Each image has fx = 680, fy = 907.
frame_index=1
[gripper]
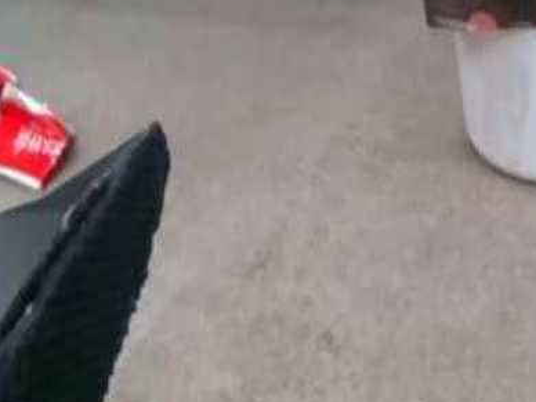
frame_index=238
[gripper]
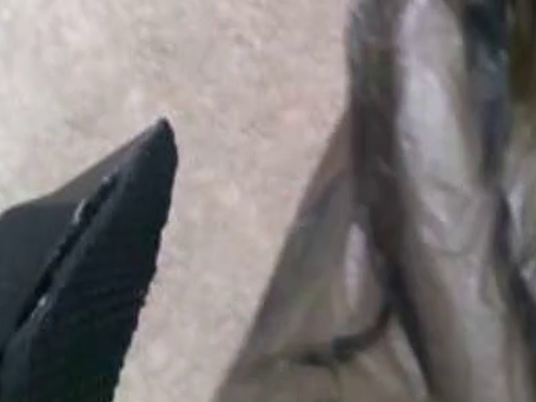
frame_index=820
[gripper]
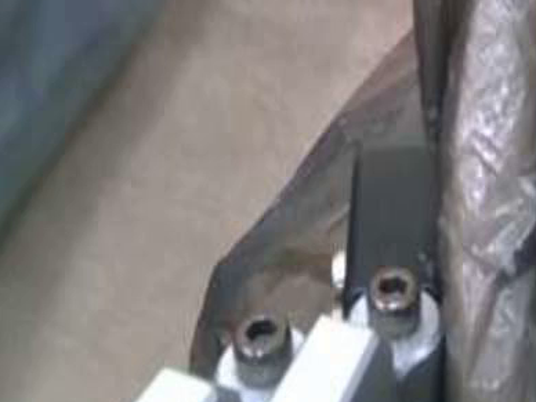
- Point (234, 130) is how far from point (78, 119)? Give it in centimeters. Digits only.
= 15.2
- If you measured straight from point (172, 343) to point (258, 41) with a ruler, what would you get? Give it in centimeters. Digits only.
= 30.6
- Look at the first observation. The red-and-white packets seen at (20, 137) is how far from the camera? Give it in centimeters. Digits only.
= 90.5
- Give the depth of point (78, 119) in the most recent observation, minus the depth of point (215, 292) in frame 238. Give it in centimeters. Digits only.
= 36.5
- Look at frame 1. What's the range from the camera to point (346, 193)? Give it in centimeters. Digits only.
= 73.1
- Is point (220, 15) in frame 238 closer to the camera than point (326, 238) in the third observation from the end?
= Yep
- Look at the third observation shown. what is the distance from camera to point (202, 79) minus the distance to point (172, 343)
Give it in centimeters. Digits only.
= 17.6
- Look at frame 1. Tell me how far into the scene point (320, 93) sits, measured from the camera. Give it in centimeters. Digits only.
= 89.9
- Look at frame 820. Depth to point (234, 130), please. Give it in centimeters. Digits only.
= 68.9
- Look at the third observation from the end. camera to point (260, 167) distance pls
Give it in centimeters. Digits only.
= 80.2
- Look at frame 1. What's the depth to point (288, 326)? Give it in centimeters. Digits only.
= 61.3
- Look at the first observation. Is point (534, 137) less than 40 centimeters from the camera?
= Nope
